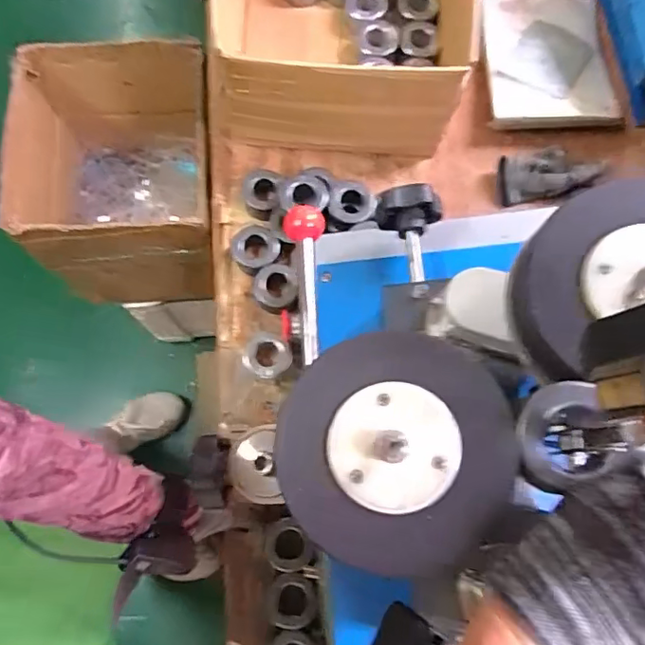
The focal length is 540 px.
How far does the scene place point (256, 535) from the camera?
653 millimetres

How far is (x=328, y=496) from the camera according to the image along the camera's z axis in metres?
0.294

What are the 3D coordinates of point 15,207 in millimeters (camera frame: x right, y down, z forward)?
(-461, -171, 828)

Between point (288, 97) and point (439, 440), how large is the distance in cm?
54.3

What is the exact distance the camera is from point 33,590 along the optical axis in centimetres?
54.4

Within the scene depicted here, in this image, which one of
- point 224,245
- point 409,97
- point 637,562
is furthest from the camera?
point 224,245

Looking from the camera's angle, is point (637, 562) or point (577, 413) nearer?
point (637, 562)

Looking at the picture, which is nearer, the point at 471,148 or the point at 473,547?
the point at 473,547

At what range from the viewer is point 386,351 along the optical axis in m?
0.312

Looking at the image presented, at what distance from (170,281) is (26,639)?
2.066ft

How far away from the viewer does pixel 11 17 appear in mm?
1746

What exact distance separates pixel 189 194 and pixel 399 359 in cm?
85.6

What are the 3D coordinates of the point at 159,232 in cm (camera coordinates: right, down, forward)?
(-23.7, -12.9, 79.9)

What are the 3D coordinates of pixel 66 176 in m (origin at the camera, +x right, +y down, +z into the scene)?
(-0.457, -0.258, 0.988)

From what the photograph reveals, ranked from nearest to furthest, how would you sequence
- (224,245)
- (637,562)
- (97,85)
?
(637,562) → (224,245) → (97,85)

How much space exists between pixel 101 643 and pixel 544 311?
2.479 feet

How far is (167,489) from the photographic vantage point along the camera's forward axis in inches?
21.17

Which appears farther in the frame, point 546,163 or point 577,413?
point 546,163

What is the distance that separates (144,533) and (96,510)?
6.8cm

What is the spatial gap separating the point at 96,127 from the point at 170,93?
19.1 cm

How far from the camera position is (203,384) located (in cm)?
130.3

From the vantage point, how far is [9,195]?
81.0 centimetres

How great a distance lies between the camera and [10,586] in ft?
1.666
